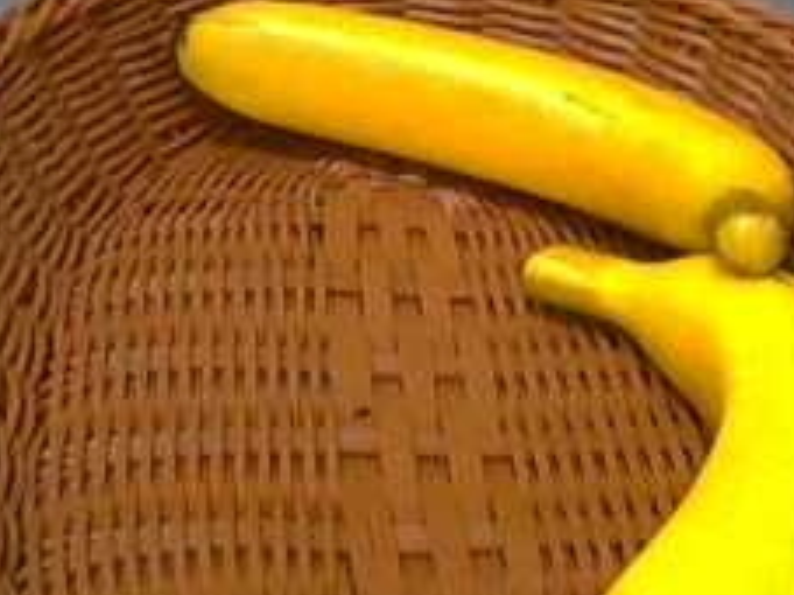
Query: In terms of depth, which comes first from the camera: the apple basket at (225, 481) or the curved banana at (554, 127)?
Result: apple basket
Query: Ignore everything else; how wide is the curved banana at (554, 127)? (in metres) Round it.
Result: 0.04
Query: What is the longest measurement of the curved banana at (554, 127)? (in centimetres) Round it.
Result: 18
